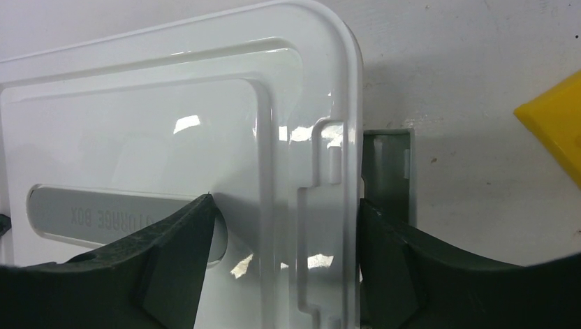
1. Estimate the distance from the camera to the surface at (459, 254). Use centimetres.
7.9
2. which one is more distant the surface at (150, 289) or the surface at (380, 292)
surface at (380, 292)
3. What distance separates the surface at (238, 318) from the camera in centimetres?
14.2
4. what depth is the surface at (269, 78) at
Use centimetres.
13.0
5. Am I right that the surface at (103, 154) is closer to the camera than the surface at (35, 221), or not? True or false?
true
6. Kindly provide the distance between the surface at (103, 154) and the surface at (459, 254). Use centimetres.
18.2
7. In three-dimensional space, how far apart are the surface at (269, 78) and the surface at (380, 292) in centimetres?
9.3
